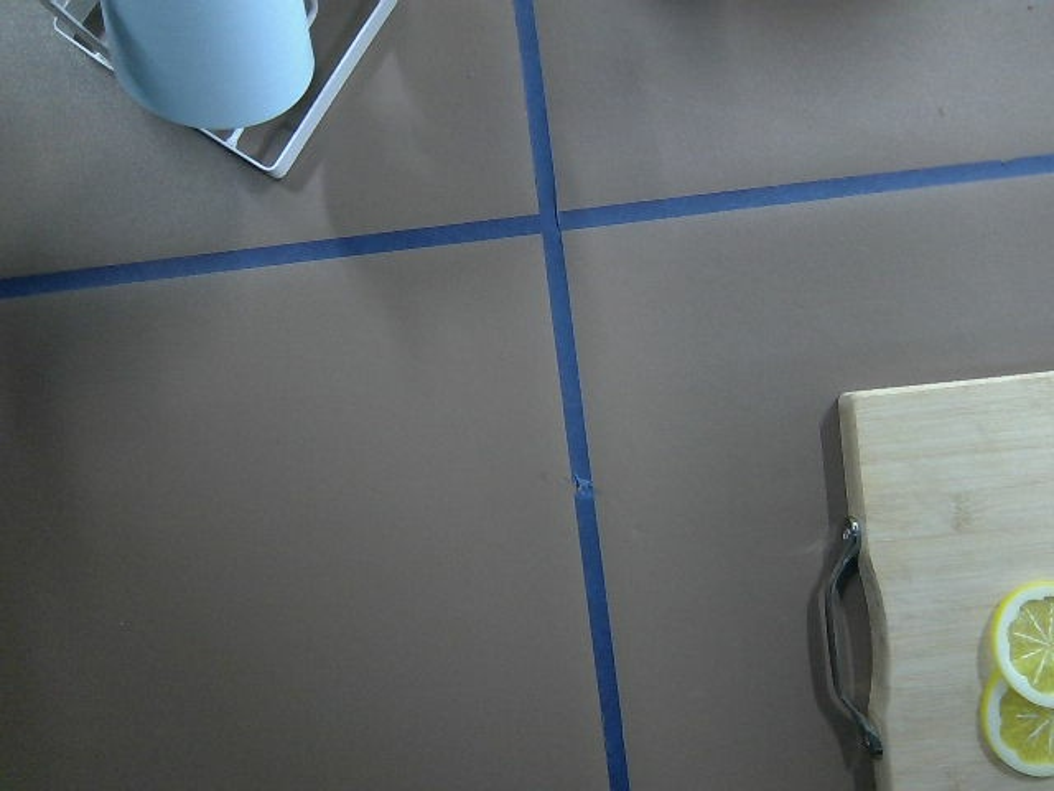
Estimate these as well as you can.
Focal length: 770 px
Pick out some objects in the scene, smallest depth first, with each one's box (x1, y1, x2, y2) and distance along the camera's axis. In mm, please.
- light blue mug: [100, 0, 316, 129], 274 mm
- lemon slice: [991, 580, 1054, 707], 370 mm
- lemon slice: [980, 672, 1054, 776], 370 mm
- wooden cutting board: [840, 372, 1054, 791], 375 mm
- white wire rack: [41, 0, 397, 178], 390 mm

